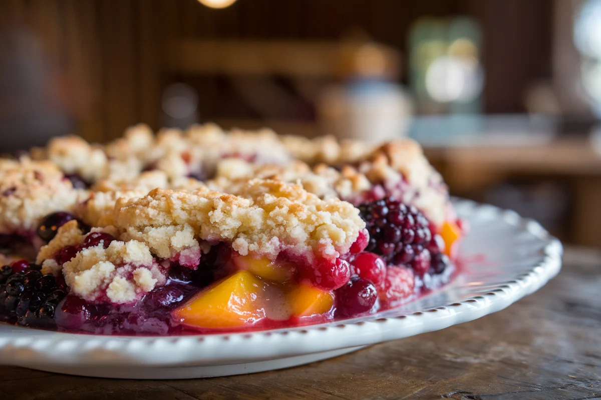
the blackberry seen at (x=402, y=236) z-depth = 30 cm
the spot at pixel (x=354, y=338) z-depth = 24 cm
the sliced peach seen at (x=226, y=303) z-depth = 25 cm
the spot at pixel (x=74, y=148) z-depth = 37 cm
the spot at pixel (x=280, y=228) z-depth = 26 cm
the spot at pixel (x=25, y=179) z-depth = 32 cm
